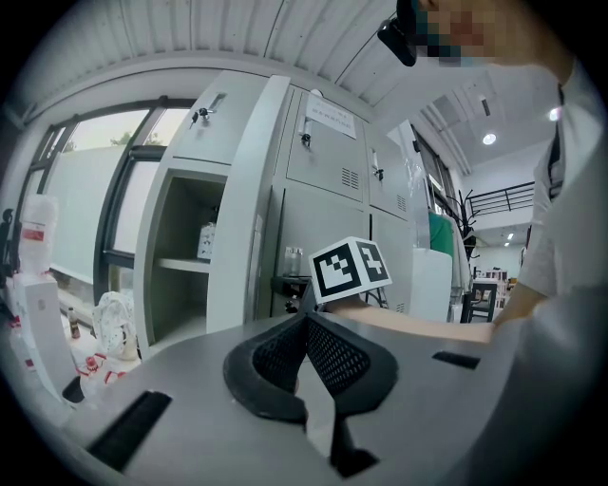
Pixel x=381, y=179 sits 0.46 m from the camera.
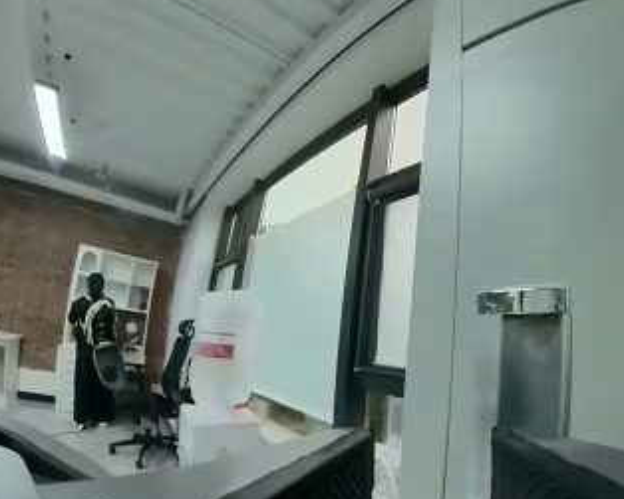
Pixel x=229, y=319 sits 1.30 m from the camera.
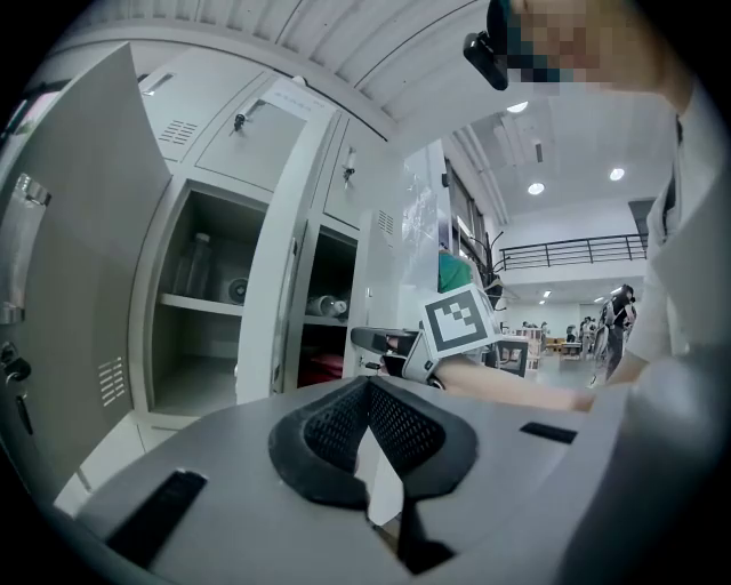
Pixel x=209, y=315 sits 0.49 m from the camera.
